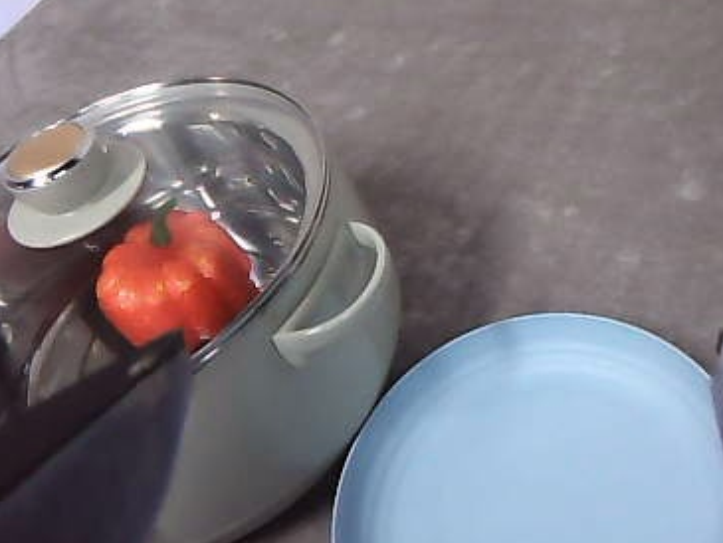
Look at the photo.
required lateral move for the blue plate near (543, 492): right
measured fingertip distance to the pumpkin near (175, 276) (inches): 14
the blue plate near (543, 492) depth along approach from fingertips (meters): 0.23
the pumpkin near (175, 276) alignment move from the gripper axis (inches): left 6, down 6
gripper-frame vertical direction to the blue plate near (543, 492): down
